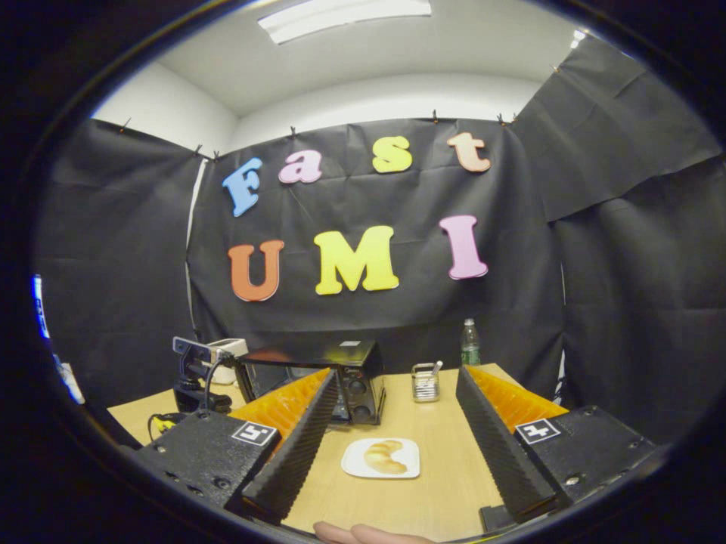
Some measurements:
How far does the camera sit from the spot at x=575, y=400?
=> The camera is 22.4 in from the spot at x=575, y=400.
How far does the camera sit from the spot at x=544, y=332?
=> The camera is 30.7 in from the spot at x=544, y=332.
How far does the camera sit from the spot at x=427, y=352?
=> The camera is 35.4 in from the spot at x=427, y=352.
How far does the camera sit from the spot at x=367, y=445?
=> The camera is 14.4 in from the spot at x=367, y=445.
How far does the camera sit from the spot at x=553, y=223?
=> The camera is 31.1 in from the spot at x=553, y=223.
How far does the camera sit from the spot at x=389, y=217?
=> The camera is 41.0 in from the spot at x=389, y=217.
